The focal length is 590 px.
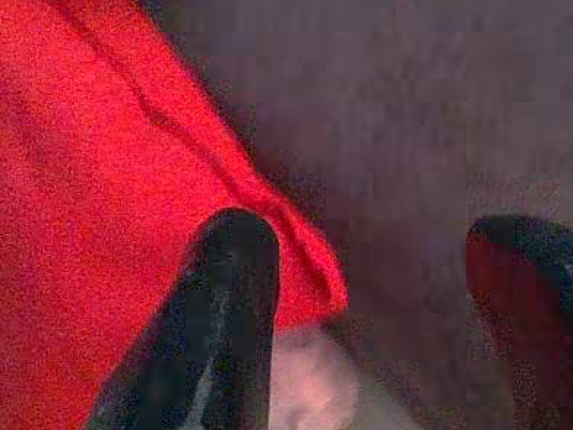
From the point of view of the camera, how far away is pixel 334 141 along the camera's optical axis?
26.3 cm

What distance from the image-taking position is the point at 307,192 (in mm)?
266

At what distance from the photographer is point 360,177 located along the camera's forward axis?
0.846 feet

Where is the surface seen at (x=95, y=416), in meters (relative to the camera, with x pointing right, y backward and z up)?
(-0.020, -0.062, -0.021)

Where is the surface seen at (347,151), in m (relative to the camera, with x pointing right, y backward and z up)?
(0.027, -0.260, 0.028)

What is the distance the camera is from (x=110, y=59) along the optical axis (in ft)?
0.894

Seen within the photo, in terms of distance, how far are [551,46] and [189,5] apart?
0.170 meters

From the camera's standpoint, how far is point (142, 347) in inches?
2.61

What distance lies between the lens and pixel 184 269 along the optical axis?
0.079 m

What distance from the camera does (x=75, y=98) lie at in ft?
0.844

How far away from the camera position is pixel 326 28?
27.1 centimetres

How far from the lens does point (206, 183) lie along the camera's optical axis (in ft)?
0.816

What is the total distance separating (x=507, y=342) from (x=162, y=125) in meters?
0.202

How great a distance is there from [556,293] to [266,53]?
0.753 feet

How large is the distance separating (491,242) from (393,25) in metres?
0.196

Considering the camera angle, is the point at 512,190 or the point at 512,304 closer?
the point at 512,304

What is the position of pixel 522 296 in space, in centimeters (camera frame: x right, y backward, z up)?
(3.2, -7.8, -1.1)

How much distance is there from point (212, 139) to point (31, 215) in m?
0.084

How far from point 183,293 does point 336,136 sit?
0.652ft

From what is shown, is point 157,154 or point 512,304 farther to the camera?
point 157,154

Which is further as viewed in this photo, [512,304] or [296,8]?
[296,8]
